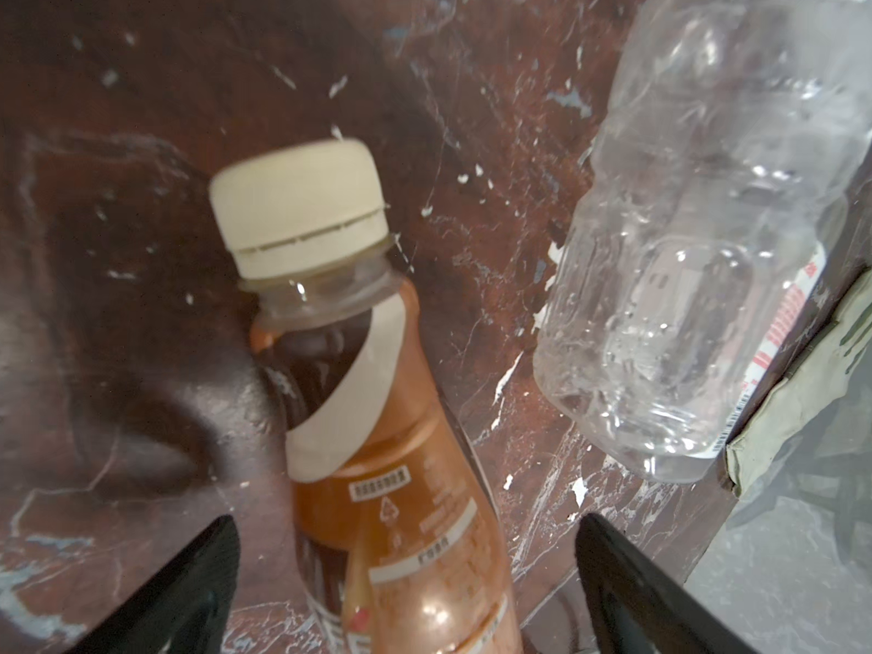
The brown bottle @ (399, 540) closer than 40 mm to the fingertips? yes
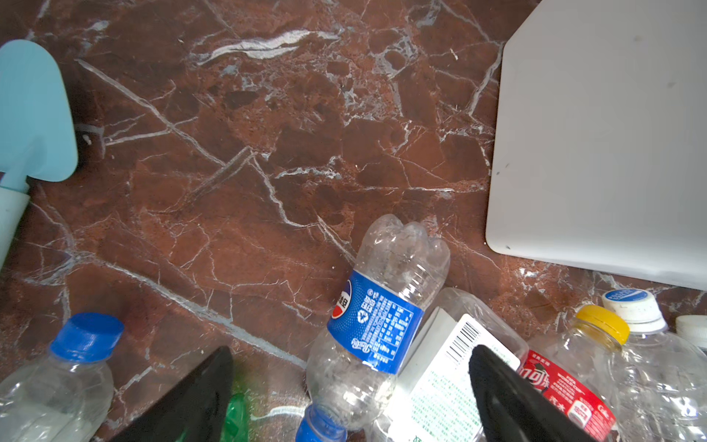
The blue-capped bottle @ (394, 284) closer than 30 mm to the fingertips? no
